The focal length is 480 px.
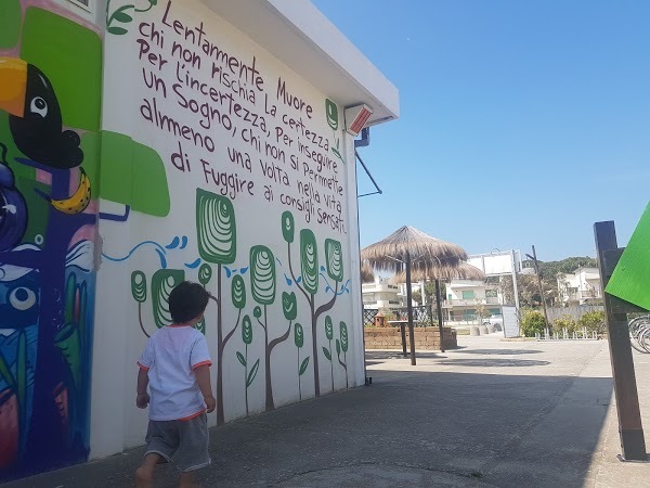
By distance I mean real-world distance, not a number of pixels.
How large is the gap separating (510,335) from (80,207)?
919 inches

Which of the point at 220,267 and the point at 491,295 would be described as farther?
the point at 491,295

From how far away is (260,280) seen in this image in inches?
224

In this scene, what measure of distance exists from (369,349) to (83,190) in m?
13.1

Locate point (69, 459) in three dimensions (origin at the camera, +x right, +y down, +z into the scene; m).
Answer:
(-1.88, 1.59, 3.53)

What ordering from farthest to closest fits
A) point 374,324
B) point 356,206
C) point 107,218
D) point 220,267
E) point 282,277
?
point 374,324, point 356,206, point 282,277, point 220,267, point 107,218

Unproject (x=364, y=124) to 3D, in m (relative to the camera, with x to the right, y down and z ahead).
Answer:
(0.69, -2.09, 8.35)

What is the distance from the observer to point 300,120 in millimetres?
6910

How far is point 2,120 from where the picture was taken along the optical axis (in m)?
3.38

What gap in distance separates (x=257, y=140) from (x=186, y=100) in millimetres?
1139

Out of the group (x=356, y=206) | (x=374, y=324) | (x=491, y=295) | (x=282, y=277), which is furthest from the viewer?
(x=491, y=295)

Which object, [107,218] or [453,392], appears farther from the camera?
[453,392]

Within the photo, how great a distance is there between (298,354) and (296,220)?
5.81 ft

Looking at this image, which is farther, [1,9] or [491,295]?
[491,295]

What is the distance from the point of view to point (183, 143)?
487 centimetres

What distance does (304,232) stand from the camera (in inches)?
262

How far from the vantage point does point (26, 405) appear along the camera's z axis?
3320 mm

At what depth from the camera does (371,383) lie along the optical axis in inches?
302

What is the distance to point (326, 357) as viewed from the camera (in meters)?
6.79

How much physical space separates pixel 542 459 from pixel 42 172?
4356 mm

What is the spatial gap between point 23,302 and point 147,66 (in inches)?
96.9

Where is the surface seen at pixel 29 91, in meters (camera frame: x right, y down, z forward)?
(-2.19, -1.13, 3.54)

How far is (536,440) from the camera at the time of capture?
419cm
